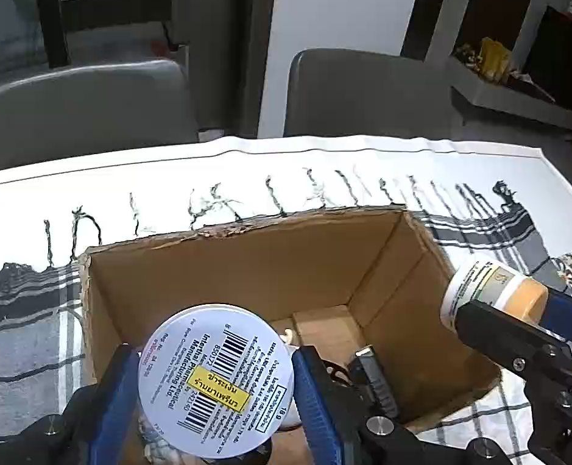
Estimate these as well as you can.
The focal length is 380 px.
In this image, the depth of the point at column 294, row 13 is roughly 119 cm.
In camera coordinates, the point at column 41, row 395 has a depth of 26 cm.
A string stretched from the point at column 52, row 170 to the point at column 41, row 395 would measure 32 cm.
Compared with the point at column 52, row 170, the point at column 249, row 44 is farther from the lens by 80 cm.
